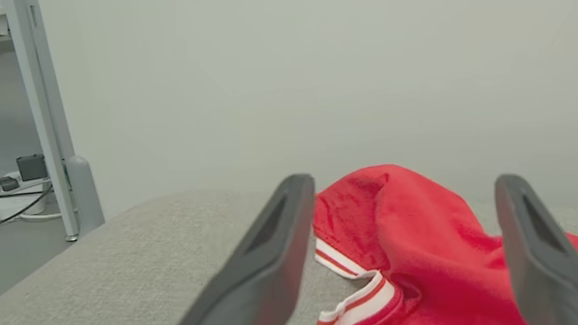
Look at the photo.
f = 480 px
Input: Depth reading at pixel (93, 184) in inches? Roughly is fine.
Output: Somewhere near 39 inches.
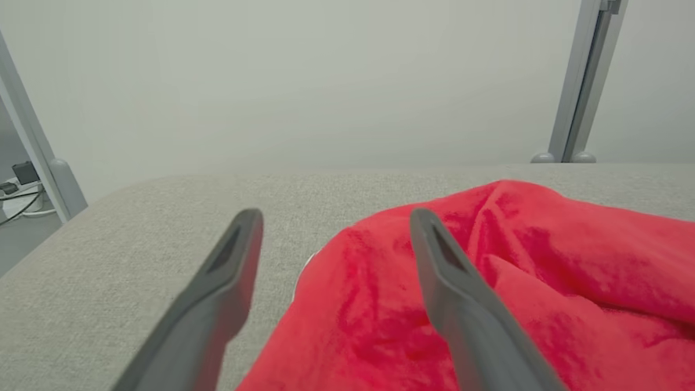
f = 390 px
Input: Depth reading at pixel (322, 332) in inches? Roughly is fine.
Output: Somewhere near 7 inches.
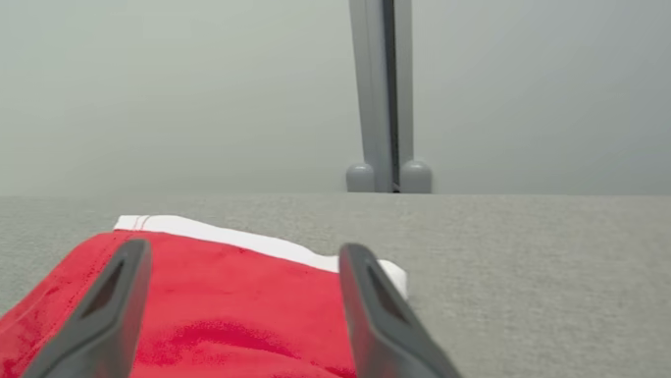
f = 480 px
Input: Depth reading at pixel (623, 222) in inches? Roughly is fine.
Output: Somewhere near 12 inches.
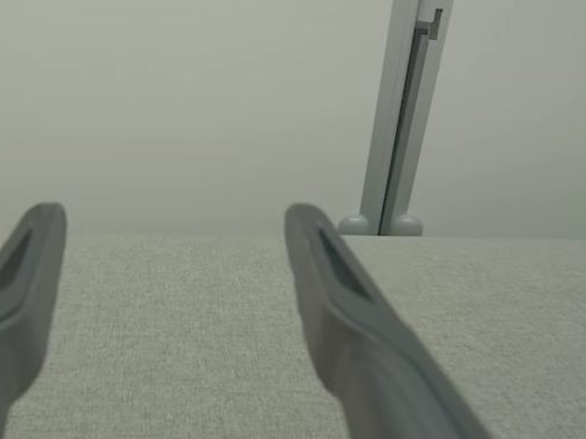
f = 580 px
Input: Depth reading at pixel (86, 54) in inches? Roughly is fine.
Output: Somewhere near 24 inches.
